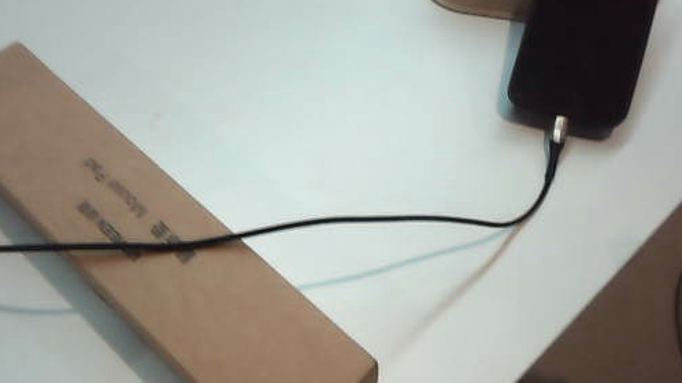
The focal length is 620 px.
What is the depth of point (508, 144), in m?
0.427
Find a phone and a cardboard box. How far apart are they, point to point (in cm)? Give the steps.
Phone: pixel (590, 17), depth ≈ 42.2 cm
Cardboard box: pixel (271, 363), depth ≈ 28.4 cm
Offset across the image ≈ 29.5 cm
Depth offset = 42.2 - 28.4 = 13.8 cm
Straight-line distance = sqrt(offset across the image^2 + depth offset^2) = sqrt(29.5^2 + 13.8^2) = 32.6 cm
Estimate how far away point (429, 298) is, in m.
0.373
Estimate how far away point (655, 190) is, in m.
0.412
